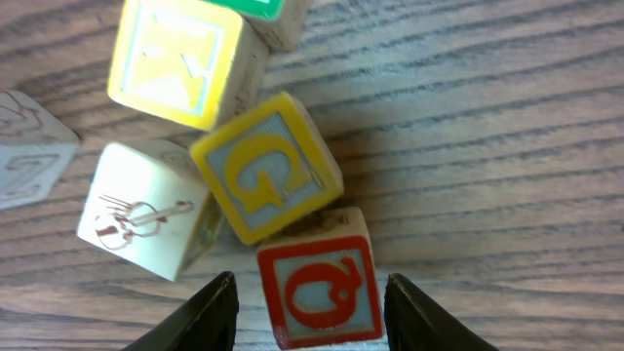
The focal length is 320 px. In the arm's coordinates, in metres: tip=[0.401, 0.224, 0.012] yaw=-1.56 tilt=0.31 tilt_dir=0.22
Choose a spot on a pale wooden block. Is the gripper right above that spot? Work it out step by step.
Pale wooden block: pixel (40, 142)
Spot straight below the gripper: (308, 290)
Offset right in the image ~ -0.086 m
Offset up in the image ~ 0.043 m
Image right, in the arm's axes = (cos(yaw), sin(yaw)) = (cos(-1.56), sin(-1.56)) = (0.011, -1.000)
Image up, in the arm's axes = (-sin(yaw), cos(yaw)) = (1.000, 0.011)
Move = offset right * image right + offset up * image up = -0.086 * (0.011, -1.000) + 0.043 * (1.000, 0.011) = (0.042, 0.086) m
New position = tip + move = (0.401, 0.224) + (0.042, 0.086) = (0.443, 0.310) m
Distance to move = sqrt(0.042**2 + 0.086**2) = 0.096 m
Lined up (within 0.02 m)? 0.096 >= 0.02, so no
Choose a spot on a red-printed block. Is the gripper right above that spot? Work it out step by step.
Red-printed block: pixel (317, 266)
Spot straight below the gripper: (308, 290)
Offset right in the image ~ 0.003 m
Offset up in the image ~ 0.013 m
Image right, in the arm's axes = (cos(yaw), sin(yaw)) = (cos(-1.56), sin(-1.56)) = (0.011, -1.000)
Image up, in the arm's axes = (-sin(yaw), cos(yaw)) = (1.000, 0.011)
Move = offset right * image right + offset up * image up = 0.003 * (0.011, -1.000) + 0.013 * (1.000, 0.011) = (0.013, -0.003) m
New position = tip + move = (0.401, 0.224) + (0.013, -0.003) = (0.414, 0.221) m
Distance to move = sqrt(0.013**2 + (-0.003)**2) = 0.013 m
Lined up (within 0.02 m)? 0.013 < 0.02, so yes
